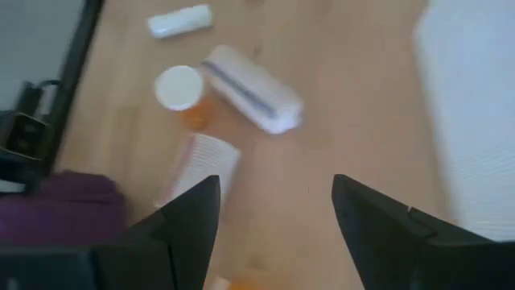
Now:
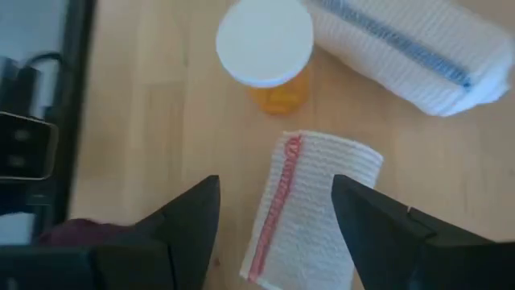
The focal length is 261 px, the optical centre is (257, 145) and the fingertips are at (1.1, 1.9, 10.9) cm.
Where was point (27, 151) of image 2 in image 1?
[30, 140]
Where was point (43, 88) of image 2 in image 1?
[45, 102]
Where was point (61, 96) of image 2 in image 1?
[56, 108]
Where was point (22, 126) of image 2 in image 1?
[30, 123]
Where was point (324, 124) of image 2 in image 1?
[218, 134]
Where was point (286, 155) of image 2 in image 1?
[187, 145]
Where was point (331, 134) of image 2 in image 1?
[214, 137]
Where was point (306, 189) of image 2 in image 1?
[195, 161]
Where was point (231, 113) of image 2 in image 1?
[166, 125]
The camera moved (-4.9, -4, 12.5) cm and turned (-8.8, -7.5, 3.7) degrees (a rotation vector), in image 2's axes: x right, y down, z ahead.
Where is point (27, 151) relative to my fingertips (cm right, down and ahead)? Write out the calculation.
In image 1: (30, 140)
Lens distortion: small
Corrected for the turn = (30, 140) rotated by (8.8, 7.5, -3.7) degrees = (81, 114)
Shift in x = 81 - 27 = 54 px
Pixels from centre = 81 - 257 = -176 px
Depth = (focal length * move right - pixels from centre * move ahead) / shift = (261 * (-4.9) - (-176) * 12.5) / 54 = (-1278.9 - (-2200)) / 54 = 921.1 / 54 = 17.1 cm
Right of the camera ~ -15.3 cm
Down from the camera ~ 0.5 cm
Offset = (right, down, depth) - fingertips = (-15.3, 0.5, 17.1) - (1.1, 1.9, 10.9) = (-16.4, -1.4, 6.2) cm
Between the fingers? no
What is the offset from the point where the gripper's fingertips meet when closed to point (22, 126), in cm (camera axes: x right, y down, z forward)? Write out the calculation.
In image 1: (30, 123)
Lens distortion: small
Corrected for the turn = (30, 123) rotated by (8.8, 7.5, -3.7) degrees = (78, 99)
Shift in x = 78 - 22 = 56 px
Pixels from centre = 78 - 257 = -179 px
Depth = (focal length * move right - pixels from centre * move ahead) / shift = (261 * (-4.9) - (-179) * 12.5) / 56 = (-1278.9 - (-2237.5)) / 56 = 958.6 / 56 = 17.1 cm
Right of the camera ~ -15.7 cm
Down from the camera ~ -1.3 cm
Offset = (right, down, depth) - fingertips = (-15.7, -1.3, 17.1) - (1.1, 1.9, 10.9) = (-16.8, -3.2, 6.2) cm
Between the fingers? no
